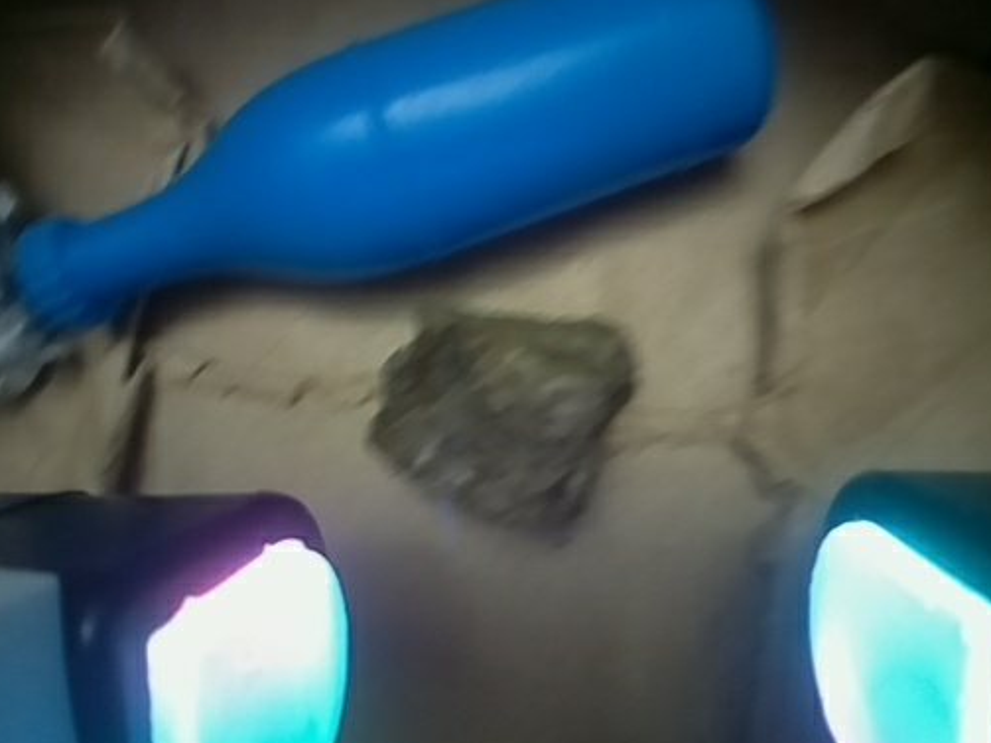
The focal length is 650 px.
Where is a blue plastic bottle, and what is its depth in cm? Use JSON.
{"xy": [473, 123], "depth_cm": 8.7}
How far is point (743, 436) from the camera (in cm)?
10.9
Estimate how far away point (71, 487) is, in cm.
10.0
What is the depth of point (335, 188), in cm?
8.7
